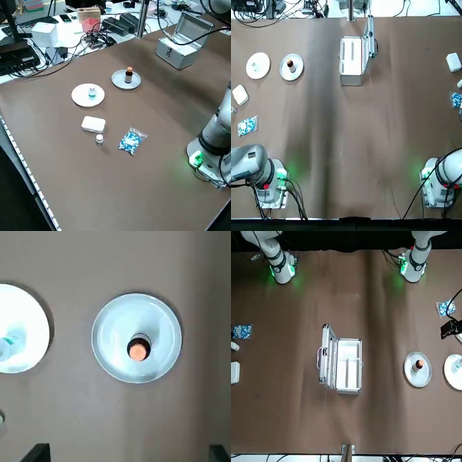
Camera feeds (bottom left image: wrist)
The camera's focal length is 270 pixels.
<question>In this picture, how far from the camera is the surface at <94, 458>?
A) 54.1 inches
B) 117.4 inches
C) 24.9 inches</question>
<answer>C)</answer>
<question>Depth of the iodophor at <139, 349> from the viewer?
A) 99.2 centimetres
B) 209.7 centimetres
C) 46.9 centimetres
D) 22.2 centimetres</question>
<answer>C)</answer>
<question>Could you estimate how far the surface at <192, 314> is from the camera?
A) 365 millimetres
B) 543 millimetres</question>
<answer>B)</answer>
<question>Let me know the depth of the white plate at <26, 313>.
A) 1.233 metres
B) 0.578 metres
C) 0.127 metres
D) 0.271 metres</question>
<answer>B)</answer>
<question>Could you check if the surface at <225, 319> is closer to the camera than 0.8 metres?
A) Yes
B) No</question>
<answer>A)</answer>
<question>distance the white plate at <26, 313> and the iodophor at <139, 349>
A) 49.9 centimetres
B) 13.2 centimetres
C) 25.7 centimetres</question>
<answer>C)</answer>
